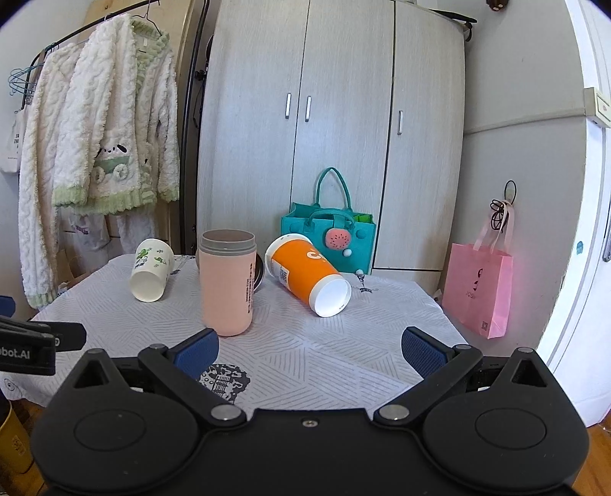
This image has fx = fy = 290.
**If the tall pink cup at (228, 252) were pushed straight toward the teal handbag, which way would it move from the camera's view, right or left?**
Right.

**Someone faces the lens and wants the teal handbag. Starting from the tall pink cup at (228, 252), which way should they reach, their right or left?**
Left.

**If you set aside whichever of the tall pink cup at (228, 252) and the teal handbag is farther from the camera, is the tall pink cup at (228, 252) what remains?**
Yes.

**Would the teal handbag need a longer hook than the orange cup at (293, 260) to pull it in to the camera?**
Yes.

